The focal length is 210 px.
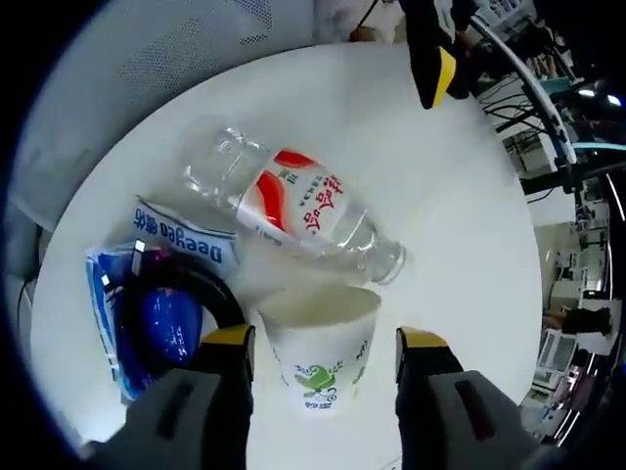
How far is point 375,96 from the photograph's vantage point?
18.1 centimetres

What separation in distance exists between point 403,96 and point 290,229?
0.726 feet

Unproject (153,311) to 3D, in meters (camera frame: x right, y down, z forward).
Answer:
(-0.120, 0.051, 0.104)

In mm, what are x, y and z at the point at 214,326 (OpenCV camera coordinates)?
(-79, 64, 129)

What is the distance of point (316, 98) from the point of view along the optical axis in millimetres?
165

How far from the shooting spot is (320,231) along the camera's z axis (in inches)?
4.04

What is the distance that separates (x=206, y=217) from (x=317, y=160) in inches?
3.89

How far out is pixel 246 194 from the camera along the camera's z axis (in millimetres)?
96

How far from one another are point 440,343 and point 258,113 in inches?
8.31

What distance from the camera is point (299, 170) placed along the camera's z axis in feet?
0.332

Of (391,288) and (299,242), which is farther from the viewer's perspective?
(391,288)

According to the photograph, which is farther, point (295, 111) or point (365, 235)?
point (295, 111)

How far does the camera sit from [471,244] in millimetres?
198

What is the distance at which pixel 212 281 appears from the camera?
0.125m

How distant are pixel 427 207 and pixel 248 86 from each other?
212 mm

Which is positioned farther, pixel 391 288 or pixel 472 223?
pixel 472 223

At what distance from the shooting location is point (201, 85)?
140 mm

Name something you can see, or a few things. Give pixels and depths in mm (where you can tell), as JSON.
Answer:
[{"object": "blue packet", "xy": [160, 295], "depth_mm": 107}, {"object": "clear water bottle", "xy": [293, 211]}, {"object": "black cable coil", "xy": [182, 287]}, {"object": "paper cup", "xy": [326, 357], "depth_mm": 90}]
